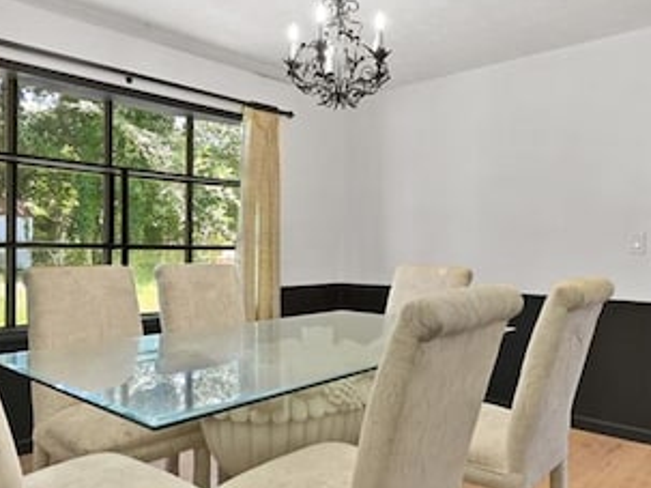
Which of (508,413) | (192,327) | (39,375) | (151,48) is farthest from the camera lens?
(151,48)

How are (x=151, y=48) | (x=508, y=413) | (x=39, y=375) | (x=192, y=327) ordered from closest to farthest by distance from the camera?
(x=39, y=375)
(x=508, y=413)
(x=192, y=327)
(x=151, y=48)

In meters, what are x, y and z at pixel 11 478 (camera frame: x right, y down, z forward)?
(-0.61, 0.46, 1.15)

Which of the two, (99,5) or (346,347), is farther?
(99,5)

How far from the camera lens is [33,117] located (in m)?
3.33

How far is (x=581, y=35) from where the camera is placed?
356 cm

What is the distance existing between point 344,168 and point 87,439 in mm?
3321

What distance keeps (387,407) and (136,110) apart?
3.11 metres

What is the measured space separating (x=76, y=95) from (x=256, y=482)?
2765 mm

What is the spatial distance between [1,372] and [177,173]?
160 cm

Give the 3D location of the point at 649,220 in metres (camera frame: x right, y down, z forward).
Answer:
(1.91, -0.13, 3.40)

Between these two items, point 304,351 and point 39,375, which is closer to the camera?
point 39,375

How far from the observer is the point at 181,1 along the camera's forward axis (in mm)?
3144

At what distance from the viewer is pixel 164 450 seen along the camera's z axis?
2154mm

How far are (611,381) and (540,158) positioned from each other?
1.49m

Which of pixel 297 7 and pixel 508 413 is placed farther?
pixel 297 7

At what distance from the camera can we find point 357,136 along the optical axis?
4.98 m

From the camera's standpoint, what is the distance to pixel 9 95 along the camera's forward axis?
3247mm

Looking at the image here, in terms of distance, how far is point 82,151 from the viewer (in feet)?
11.5

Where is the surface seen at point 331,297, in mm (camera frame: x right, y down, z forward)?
(60, 450, 4833)

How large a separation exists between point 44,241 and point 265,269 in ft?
4.62

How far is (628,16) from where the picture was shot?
3.27 metres

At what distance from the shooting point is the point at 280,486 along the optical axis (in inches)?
59.3
